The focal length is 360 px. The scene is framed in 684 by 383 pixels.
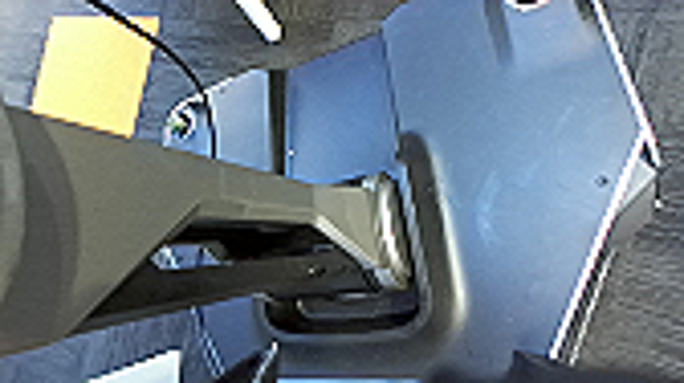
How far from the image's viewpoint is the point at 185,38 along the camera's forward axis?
105.4 centimetres

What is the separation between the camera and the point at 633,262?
1.718ft

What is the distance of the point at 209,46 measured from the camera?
39.61 inches

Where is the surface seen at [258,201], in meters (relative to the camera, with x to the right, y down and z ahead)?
(-0.044, 0.004, 0.211)

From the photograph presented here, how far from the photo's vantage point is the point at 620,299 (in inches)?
20.47

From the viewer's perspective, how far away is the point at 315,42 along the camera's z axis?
2.791 feet

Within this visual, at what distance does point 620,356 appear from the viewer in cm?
51.3

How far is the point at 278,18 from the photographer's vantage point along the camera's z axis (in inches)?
35.60

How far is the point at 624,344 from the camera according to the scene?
0.51m

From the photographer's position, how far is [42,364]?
1101 mm
